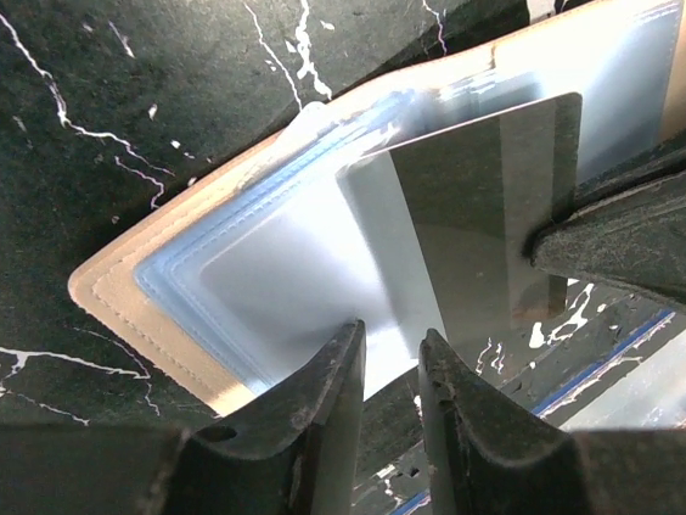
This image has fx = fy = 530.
<question>Would a move to the left bring the gripper in line with the silvery-grey credit card at [485, 202]?</question>
<answer>nope</answer>
<question>how far forward along the approach axis is the silvery-grey credit card at [485, 202] relative to the finger tips
Measure in centimeters. Just the number.</question>
<answer>1.4</answer>
